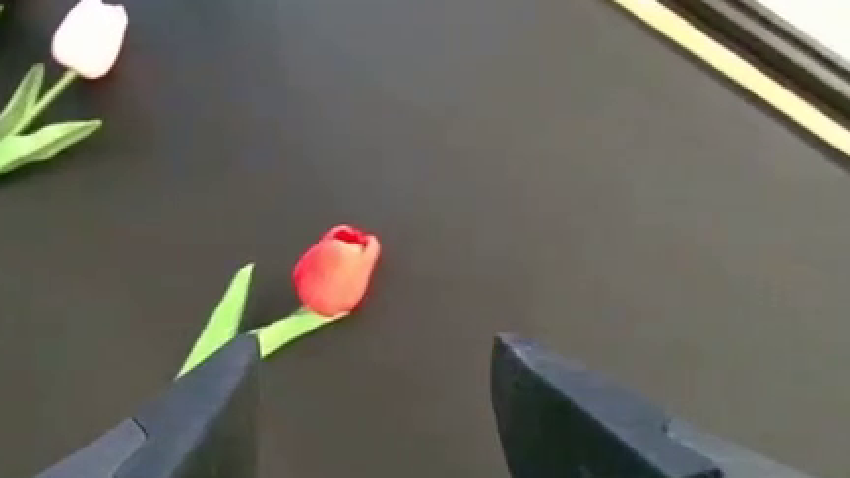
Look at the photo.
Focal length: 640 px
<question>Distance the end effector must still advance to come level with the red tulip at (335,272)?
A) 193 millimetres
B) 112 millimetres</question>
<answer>A) 193 millimetres</answer>
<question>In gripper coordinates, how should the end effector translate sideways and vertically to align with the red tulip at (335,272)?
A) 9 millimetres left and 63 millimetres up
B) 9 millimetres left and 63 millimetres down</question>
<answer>B) 9 millimetres left and 63 millimetres down</answer>
